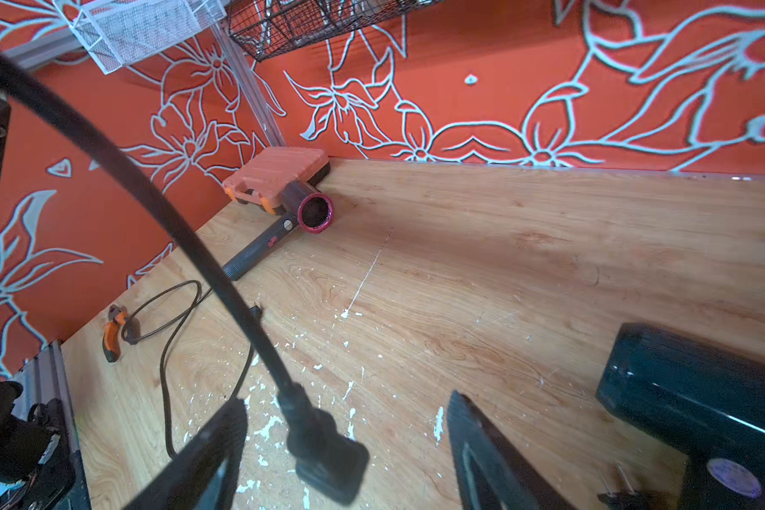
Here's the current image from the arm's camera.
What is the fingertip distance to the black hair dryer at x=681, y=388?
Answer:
24.3 cm
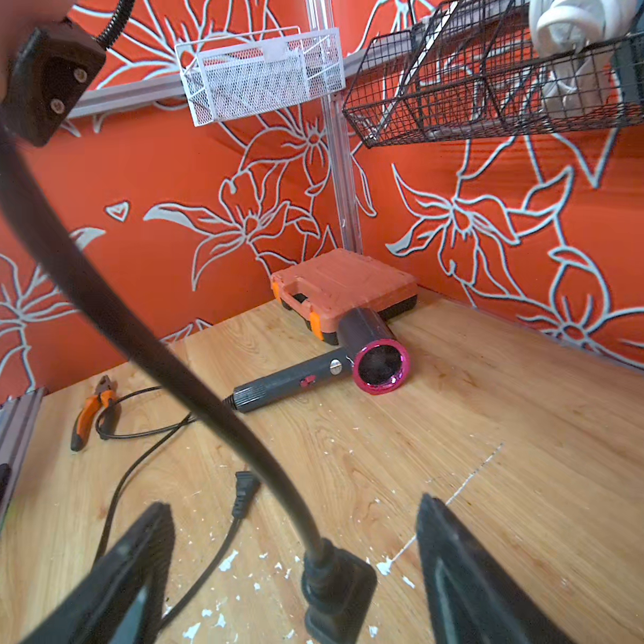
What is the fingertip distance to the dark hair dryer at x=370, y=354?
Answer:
38.2 cm
